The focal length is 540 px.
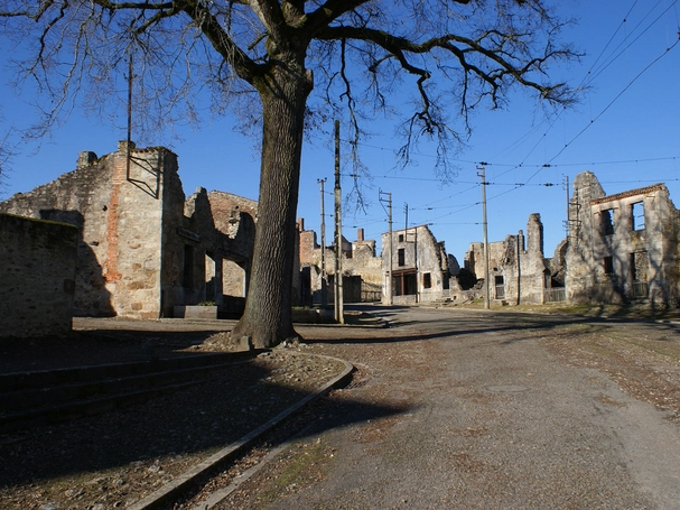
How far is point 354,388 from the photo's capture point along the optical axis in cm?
781

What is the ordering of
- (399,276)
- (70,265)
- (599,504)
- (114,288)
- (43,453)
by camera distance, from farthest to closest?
(399,276) → (114,288) → (70,265) → (43,453) → (599,504)

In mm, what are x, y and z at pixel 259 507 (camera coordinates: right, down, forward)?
(-554, 1734, 3743)

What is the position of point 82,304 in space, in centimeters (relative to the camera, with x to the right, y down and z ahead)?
(-835, 160, 1778)

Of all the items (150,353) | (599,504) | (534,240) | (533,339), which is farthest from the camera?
(534,240)

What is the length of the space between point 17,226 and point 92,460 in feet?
23.2

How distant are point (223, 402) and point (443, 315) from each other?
69.8ft

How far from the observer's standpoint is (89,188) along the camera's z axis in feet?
60.2

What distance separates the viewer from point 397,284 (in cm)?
6220

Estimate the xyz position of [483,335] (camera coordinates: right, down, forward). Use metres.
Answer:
(3.82, 2.15, 14.37)

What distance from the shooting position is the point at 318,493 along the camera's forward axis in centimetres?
391

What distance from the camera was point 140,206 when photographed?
703 inches

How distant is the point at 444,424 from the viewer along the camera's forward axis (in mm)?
5480

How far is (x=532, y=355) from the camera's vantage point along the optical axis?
10158 millimetres

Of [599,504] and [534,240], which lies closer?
[599,504]

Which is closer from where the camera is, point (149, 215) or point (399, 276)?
point (149, 215)

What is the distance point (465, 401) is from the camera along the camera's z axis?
6450 mm

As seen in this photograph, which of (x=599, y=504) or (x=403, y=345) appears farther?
(x=403, y=345)

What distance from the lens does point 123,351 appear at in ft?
29.9

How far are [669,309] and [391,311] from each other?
621 inches

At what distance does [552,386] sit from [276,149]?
22.1ft

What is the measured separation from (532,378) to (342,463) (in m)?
4.33

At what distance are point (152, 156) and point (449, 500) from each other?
16613 mm
